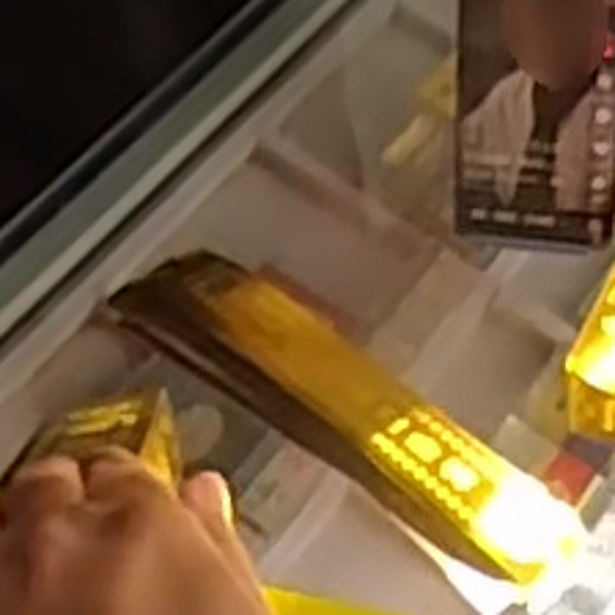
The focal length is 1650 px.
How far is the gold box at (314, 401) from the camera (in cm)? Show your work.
Edge pixels: (154, 268), (568, 561)
Physical size ≈ 21.4 cm
Size in pixels = √((568 - 154)² + (561 - 268)²) = 507 px
Distance = focal length · physical size / size in pixels = 1650 · 21.4 / 507 = 69.6 cm
